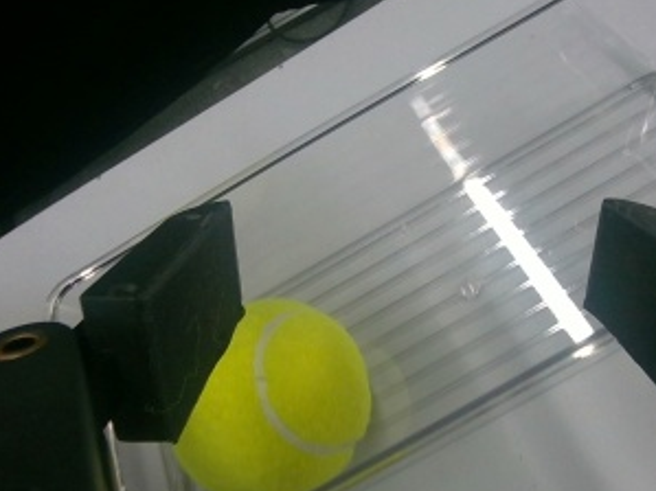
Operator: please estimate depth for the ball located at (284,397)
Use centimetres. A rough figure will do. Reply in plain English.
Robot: From where the picture was taken, the ball located at (284,397) is about 14 cm away.
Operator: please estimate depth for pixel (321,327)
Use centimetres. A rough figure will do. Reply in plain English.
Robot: From where the picture was taken, pixel (321,327) is about 16 cm away.
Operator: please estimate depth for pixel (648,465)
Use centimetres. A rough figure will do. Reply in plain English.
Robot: From where the picture was taken, pixel (648,465) is about 15 cm away.
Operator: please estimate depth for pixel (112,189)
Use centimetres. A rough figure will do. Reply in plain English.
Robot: From where the picture was taken, pixel (112,189) is about 29 cm away.
